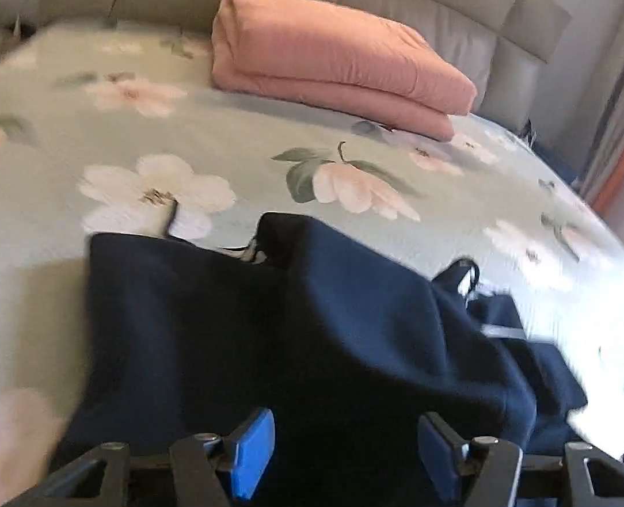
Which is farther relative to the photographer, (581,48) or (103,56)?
(581,48)

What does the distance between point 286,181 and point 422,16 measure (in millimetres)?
1067

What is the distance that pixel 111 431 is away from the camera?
23.8cm

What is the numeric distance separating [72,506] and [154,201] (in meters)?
0.463

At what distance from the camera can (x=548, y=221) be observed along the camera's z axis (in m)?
0.936

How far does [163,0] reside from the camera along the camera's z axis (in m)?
1.089

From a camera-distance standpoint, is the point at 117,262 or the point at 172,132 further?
the point at 172,132

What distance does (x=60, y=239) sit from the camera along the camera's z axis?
38.6 centimetres

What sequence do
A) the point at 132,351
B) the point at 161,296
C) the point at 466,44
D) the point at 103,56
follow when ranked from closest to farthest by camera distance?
the point at 132,351 → the point at 161,296 → the point at 103,56 → the point at 466,44

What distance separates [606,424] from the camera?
43.7cm

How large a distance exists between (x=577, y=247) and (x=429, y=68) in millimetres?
555

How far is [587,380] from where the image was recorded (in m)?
0.500

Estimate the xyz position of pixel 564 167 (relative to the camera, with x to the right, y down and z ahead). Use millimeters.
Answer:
(1147, -437, 1716)

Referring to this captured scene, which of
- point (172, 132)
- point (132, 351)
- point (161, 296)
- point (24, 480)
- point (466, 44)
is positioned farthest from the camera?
point (466, 44)

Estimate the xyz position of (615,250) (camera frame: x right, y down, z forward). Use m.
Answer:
(0.879, -0.040, 1.028)

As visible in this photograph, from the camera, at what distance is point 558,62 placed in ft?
5.041

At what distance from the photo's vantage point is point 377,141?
2.914 ft

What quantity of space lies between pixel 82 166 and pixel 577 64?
1959 millimetres

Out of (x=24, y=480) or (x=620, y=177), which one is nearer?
(x=24, y=480)

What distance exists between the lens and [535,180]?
116.9cm

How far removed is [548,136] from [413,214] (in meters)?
1.549

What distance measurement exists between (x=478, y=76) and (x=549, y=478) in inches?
65.43

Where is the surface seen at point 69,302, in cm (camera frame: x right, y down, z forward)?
(-21.4, 3.6, 33.2)
